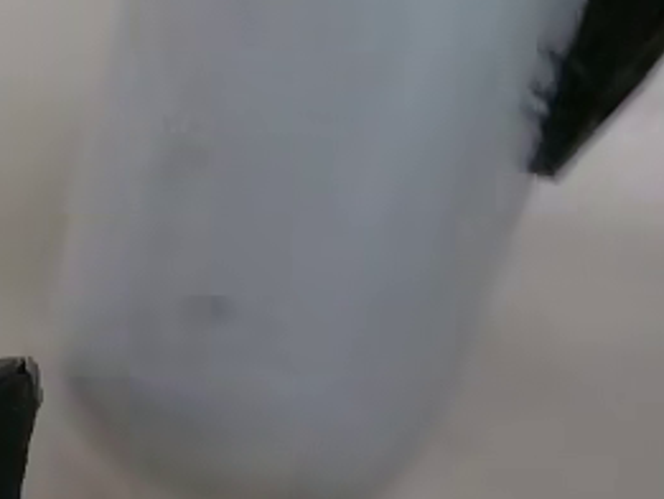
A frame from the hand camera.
[INFO] the soap case located at (x=316, y=159) z distance from camera: 11.2 cm.
[INFO] spatial distance point (x=527, y=171) to the soap case located at (x=316, y=159): 3.9 cm.
[INFO] nearer to lens (point (x=614, y=16) / point (x=13, y=479)): Point (x=13, y=479).
[INFO] distance from camera to point (x=197, y=322): 11.1 cm.
[INFO] point (x=527, y=171) depth: 13.8 cm.
